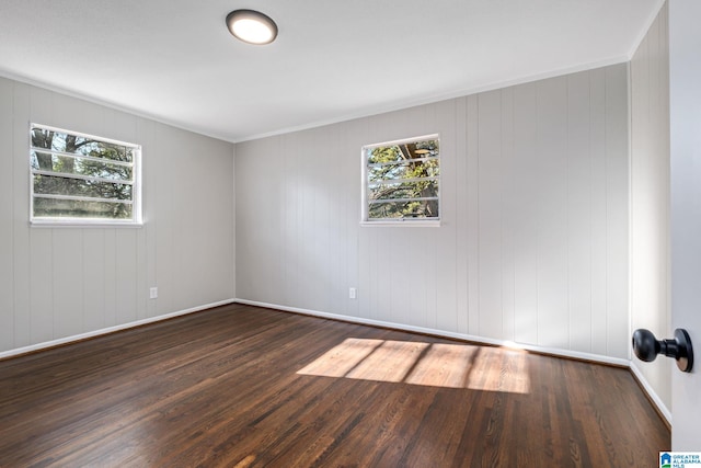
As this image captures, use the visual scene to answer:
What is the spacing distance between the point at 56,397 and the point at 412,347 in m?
2.82

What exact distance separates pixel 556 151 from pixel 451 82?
3.86 feet

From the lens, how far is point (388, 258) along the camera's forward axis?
377 centimetres

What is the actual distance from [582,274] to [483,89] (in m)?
1.98

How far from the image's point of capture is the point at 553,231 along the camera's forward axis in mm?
2881

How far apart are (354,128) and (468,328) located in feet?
8.87

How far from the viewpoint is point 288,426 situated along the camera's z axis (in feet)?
6.07

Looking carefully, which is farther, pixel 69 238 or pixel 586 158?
pixel 69 238

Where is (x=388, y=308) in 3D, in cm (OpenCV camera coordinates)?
(45, 89, 377)

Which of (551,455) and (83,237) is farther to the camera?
(83,237)

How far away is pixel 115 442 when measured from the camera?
1723 millimetres

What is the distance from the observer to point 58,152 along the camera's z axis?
10.8 feet

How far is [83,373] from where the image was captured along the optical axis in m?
2.58

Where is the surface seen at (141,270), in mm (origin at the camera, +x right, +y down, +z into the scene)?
(-2593, 449, 3908)

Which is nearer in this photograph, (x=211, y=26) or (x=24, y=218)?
(x=211, y=26)

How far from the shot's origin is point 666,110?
1857mm

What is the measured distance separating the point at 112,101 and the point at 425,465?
176 inches

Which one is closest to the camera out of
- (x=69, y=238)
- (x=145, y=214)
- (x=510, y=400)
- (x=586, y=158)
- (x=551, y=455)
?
(x=551, y=455)

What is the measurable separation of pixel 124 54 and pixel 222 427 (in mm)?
2905

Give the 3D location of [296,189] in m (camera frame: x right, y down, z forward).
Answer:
(-0.77, -0.64, 4.49)

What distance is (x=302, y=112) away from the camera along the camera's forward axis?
3.91m

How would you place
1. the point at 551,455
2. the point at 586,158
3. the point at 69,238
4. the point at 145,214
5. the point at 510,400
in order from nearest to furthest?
1. the point at 551,455
2. the point at 510,400
3. the point at 586,158
4. the point at 69,238
5. the point at 145,214

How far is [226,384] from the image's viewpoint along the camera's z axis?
2.38 metres
